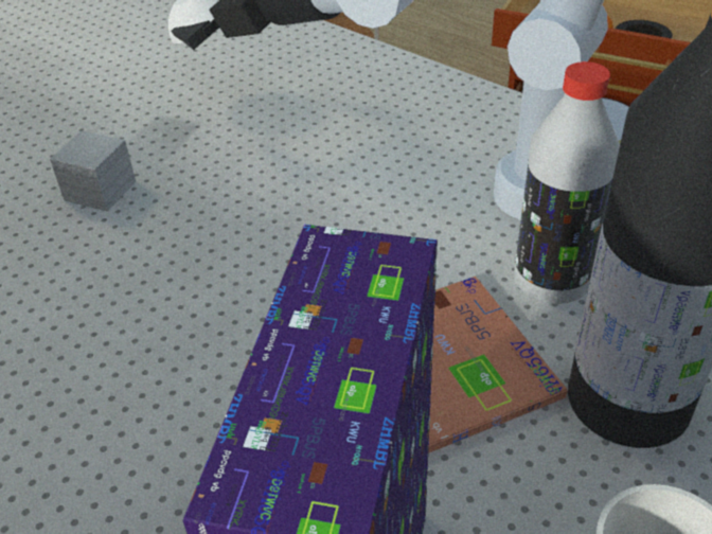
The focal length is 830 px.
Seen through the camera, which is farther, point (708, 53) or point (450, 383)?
point (450, 383)

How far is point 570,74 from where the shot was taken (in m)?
0.570

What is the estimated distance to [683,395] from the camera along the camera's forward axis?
53.9 centimetres

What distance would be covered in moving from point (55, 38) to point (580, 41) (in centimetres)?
69.7

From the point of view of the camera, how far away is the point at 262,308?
685mm

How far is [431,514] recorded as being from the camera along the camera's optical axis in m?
0.542

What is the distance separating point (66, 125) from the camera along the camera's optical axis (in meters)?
0.899

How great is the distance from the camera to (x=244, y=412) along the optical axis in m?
0.312

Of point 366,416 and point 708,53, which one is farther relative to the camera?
point 708,53

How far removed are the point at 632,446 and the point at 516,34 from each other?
12.60 inches

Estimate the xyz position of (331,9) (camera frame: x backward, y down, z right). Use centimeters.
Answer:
(-70.1, -21.7, -2.1)

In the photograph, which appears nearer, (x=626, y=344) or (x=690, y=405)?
(x=626, y=344)

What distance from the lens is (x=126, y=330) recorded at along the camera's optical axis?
0.673 m

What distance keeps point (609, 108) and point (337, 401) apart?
608 millimetres

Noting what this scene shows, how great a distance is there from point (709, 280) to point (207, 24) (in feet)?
1.687

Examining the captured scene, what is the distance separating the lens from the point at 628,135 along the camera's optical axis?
17.68 inches

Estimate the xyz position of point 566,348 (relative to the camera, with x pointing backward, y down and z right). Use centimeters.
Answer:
(-64.3, 6.3, 16.2)
